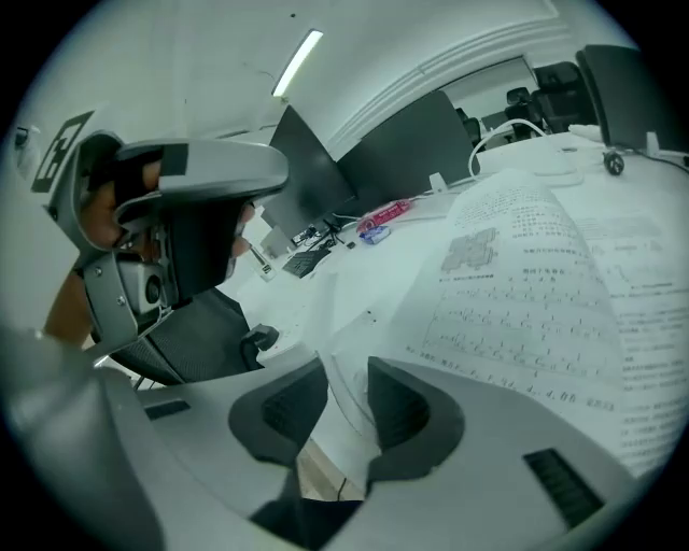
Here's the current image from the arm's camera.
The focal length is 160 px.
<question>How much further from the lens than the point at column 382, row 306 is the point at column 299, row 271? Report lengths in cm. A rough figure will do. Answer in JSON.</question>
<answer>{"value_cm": 32}</answer>
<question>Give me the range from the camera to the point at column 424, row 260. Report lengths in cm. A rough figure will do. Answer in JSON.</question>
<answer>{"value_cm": 21}</answer>
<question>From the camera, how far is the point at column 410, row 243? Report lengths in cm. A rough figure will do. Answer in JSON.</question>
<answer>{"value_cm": 28}</answer>
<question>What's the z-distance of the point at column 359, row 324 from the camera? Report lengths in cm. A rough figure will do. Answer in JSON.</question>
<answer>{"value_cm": 20}</answer>
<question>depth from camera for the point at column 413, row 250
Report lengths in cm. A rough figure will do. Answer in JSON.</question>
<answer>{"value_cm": 25}</answer>
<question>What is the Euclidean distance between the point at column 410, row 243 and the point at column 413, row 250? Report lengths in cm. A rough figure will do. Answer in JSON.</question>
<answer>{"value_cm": 3}</answer>
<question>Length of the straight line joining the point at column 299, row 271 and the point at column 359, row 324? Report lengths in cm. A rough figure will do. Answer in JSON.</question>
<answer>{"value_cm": 37}</answer>
